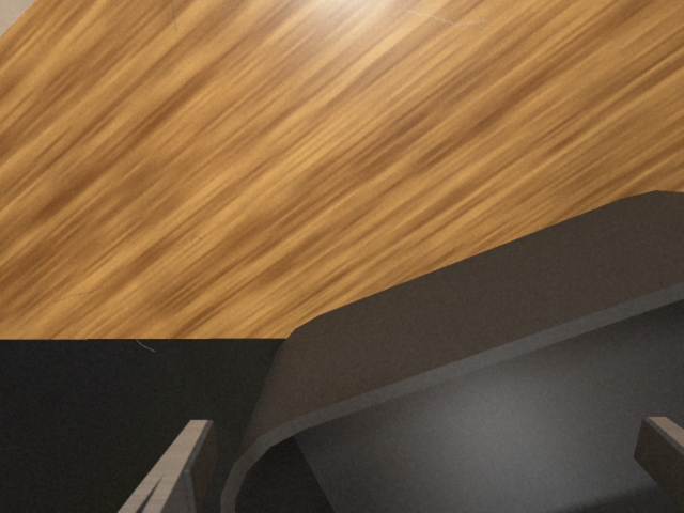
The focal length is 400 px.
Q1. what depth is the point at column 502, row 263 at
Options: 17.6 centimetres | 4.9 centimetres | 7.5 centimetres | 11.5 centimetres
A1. 17.6 centimetres

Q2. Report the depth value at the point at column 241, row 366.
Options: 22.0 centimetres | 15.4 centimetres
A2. 22.0 centimetres

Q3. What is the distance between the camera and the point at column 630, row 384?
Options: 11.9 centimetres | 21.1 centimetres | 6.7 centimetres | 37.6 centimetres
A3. 21.1 centimetres

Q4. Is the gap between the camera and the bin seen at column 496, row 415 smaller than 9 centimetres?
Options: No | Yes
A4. No

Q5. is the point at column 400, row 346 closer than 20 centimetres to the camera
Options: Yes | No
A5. Yes

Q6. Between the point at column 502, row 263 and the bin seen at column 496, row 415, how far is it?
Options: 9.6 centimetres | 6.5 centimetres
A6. 9.6 centimetres

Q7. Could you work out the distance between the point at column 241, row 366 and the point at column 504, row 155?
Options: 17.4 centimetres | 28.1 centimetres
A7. 17.4 centimetres

